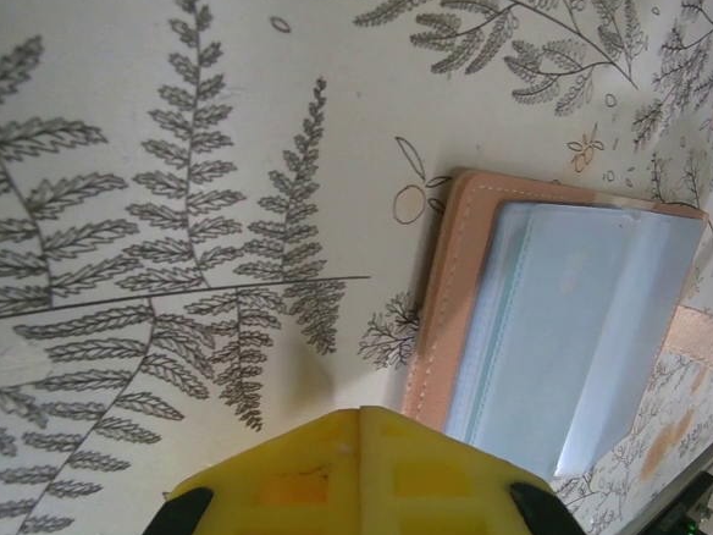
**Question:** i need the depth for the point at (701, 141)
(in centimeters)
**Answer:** 18

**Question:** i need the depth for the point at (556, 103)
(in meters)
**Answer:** 0.11

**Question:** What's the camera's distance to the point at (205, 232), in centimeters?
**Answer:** 7

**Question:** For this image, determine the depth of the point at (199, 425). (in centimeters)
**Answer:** 8

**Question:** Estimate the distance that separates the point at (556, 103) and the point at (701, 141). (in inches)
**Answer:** 4

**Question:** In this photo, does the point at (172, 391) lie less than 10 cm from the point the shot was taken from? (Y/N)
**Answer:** Y

